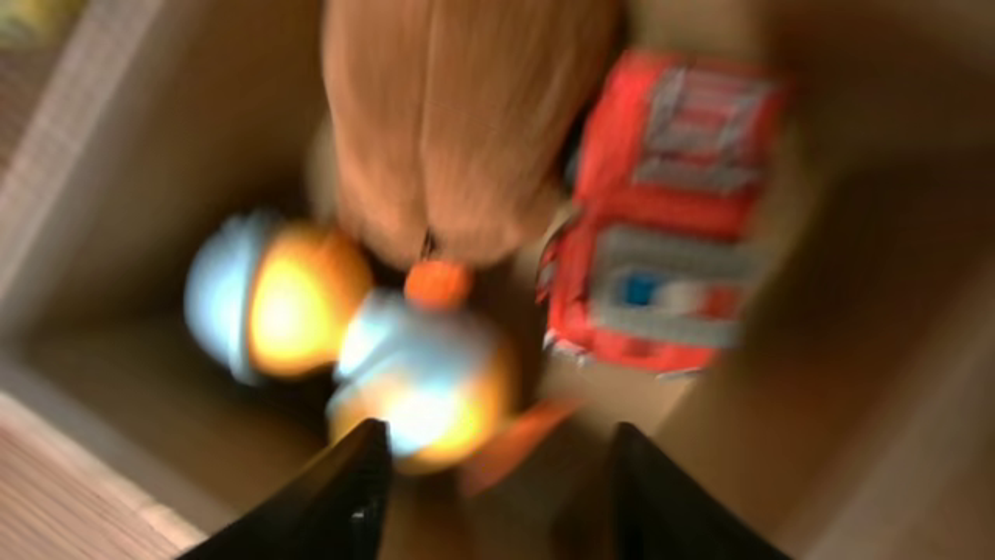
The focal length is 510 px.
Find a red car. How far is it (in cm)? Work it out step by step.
Position in the image: (644, 271)
Edges: (626, 364), (688, 58)
Span in pixels = sqrt((688 - 626)^2 + (364 - 58)^2) = 312 px
True span ≈ 8.8 cm
Depth = focal length * true span / span in pixels = 510 * 8.8 / 312 = 14.4 cm
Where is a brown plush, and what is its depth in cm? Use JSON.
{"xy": [464, 77], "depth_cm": 11.7}
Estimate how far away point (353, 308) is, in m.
0.164
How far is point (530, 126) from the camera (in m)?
0.125
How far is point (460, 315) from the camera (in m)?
0.171
